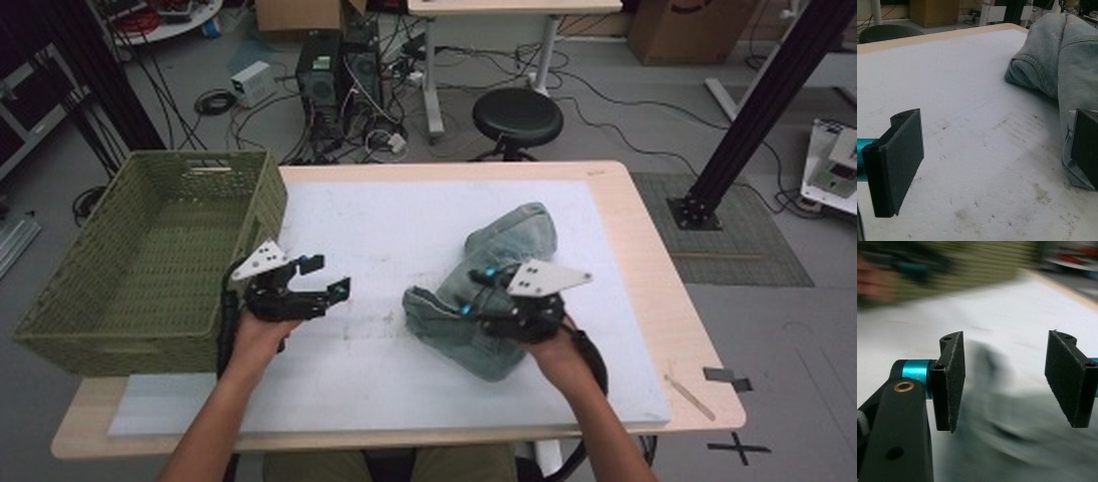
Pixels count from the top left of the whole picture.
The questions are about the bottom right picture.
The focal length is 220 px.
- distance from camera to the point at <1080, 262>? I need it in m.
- 2.369 m
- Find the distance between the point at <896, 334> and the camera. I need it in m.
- 0.338 m
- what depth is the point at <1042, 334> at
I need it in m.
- 0.358 m
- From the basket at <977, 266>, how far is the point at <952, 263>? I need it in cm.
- 14.6 cm
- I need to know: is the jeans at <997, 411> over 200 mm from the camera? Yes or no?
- Yes
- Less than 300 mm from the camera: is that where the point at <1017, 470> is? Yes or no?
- Yes
